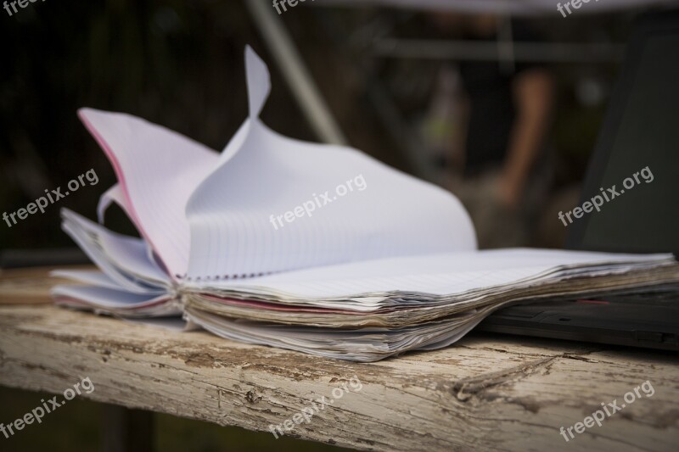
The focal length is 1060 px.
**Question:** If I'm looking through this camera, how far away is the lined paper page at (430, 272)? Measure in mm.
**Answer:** Depth: 483 mm.

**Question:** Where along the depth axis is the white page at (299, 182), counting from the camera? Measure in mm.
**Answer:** Approximately 549 mm.

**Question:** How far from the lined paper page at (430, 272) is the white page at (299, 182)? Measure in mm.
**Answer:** Roughly 101 mm in a straight line.

